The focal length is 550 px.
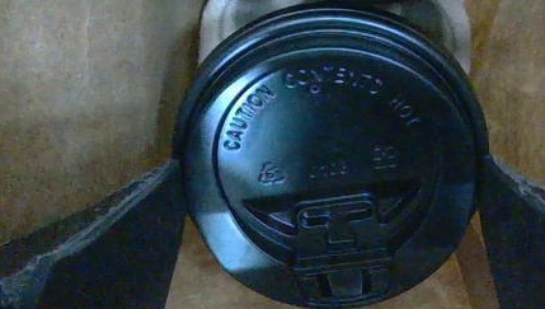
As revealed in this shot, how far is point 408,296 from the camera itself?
168 millimetres

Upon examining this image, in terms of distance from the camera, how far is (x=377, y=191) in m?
0.140

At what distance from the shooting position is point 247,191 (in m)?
0.143

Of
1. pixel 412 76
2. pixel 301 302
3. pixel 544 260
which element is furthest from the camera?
pixel 301 302

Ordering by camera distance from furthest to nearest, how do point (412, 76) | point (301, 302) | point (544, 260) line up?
1. point (301, 302)
2. point (412, 76)
3. point (544, 260)

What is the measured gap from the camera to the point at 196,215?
146 millimetres

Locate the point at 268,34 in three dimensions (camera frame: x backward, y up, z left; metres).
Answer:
(-0.128, 0.028, 0.001)

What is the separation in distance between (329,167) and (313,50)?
1.21 inches

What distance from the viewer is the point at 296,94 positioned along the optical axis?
13.1cm

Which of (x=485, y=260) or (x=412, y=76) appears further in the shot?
(x=485, y=260)

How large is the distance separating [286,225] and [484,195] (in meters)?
0.052

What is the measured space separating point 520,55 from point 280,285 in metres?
0.101

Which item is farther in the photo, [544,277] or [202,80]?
[202,80]

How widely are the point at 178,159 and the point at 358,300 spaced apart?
0.202ft

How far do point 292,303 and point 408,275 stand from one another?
0.032 metres

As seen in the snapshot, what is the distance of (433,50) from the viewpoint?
126 mm

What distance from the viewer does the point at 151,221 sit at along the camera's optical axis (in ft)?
0.414

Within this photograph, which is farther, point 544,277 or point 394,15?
point 394,15

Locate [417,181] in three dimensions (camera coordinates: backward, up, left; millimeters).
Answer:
(-138, -7, -37)

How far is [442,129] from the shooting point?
0.131 m

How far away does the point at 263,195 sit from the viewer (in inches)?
5.64

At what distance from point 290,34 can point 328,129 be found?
0.081ft

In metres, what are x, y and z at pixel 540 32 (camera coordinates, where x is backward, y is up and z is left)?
(-0.153, 0.036, -0.080)
